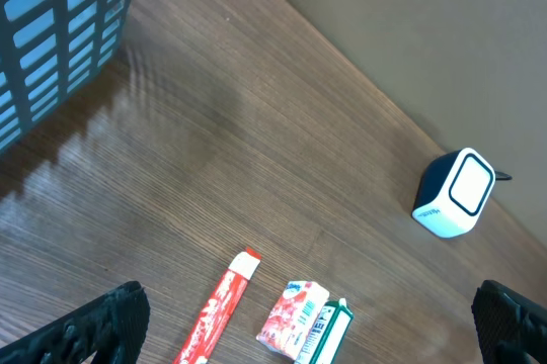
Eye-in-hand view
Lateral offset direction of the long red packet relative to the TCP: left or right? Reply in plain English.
Left, I think.
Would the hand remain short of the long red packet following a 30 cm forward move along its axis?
No.
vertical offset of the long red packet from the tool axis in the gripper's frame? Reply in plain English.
Offset is 18.5 cm down.
